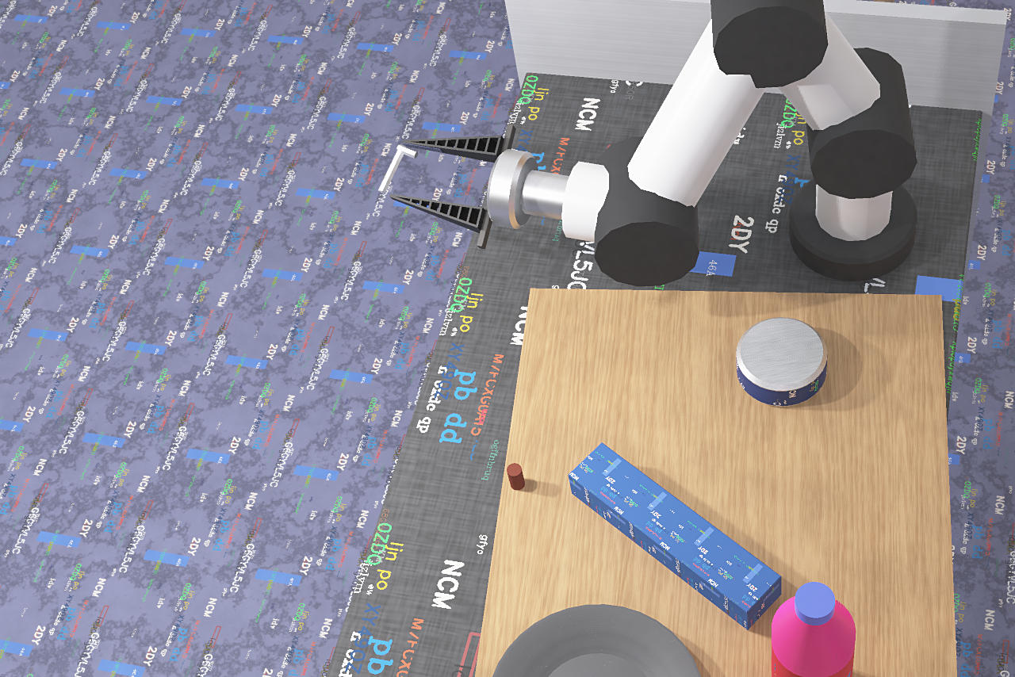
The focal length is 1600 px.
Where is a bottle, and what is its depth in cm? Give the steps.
Position in the image: (813, 635)
Opposite edges: (771, 629), (855, 629)
Span in the image = 855 − 771 = 84 px
True span ≈ 6.3 cm
Distance = focal length × true span / span in the image = 1600 × 6.3 / 84 = 120.0 cm
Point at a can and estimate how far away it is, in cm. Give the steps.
Position in the image: (781, 361)
Opposite edges: (737, 361), (826, 361)
Span in the image = 826 − 737 = 89 px
True span ≈ 8.3 cm
Distance = focal length × true span / span in the image = 1600 × 8.3 / 89 = 149.2 cm
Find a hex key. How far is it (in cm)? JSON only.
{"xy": [395, 163], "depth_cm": 157.2}
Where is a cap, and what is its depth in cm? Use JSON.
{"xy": [515, 476], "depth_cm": 148.3}
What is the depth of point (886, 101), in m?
1.455
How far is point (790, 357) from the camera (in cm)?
150.7
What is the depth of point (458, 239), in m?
2.495
